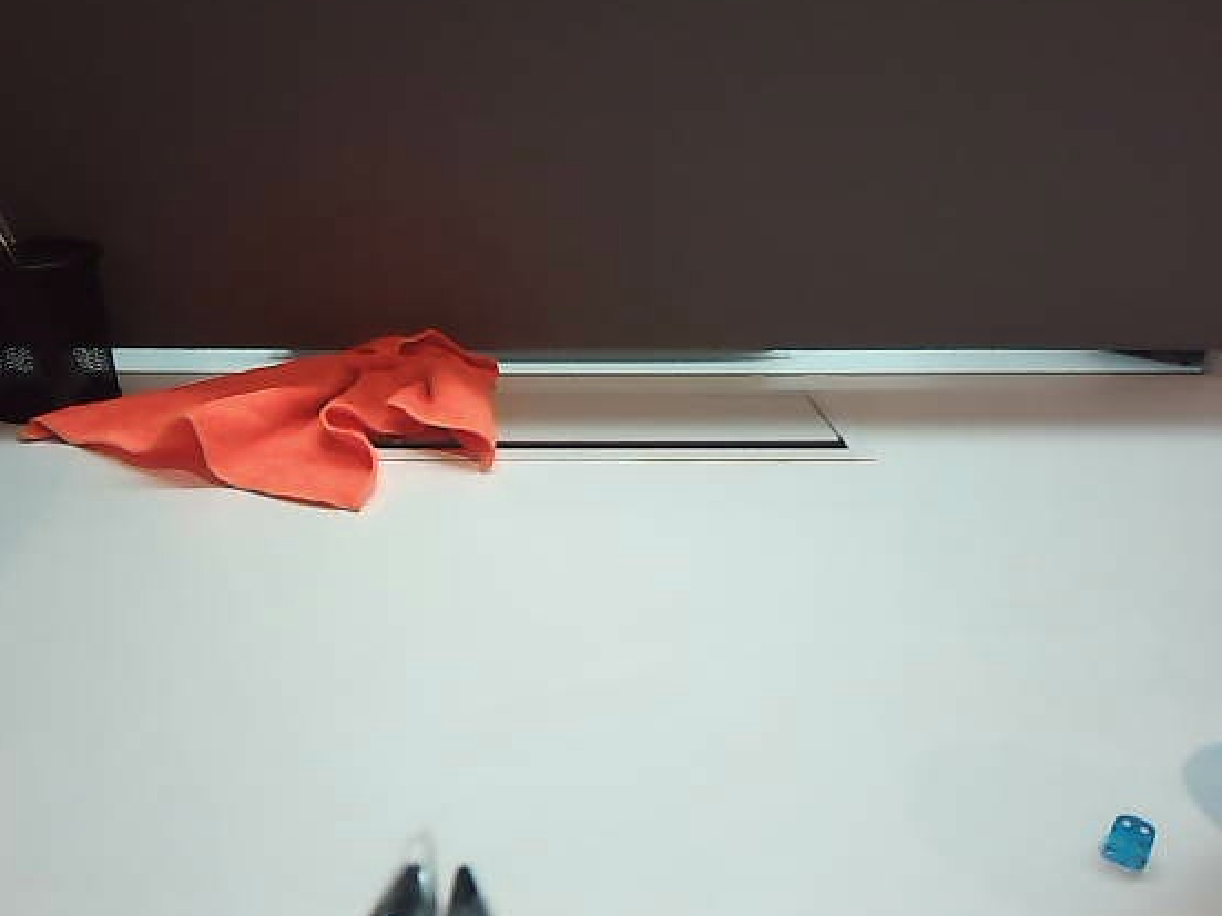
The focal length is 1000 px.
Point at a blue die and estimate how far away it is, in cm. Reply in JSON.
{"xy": [1132, 841], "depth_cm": 31.4}
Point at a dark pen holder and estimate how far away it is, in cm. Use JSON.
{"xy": [43, 327], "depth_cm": 62.6}
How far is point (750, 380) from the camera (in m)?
0.724
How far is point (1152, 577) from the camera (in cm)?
47.8
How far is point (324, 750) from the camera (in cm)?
36.3
